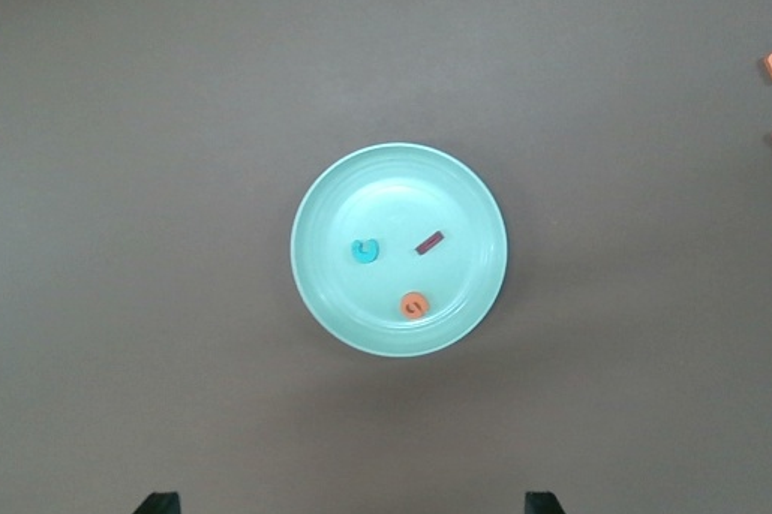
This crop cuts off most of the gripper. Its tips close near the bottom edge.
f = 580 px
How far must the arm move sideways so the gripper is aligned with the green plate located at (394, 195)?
13 mm right
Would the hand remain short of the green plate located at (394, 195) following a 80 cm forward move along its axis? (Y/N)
N
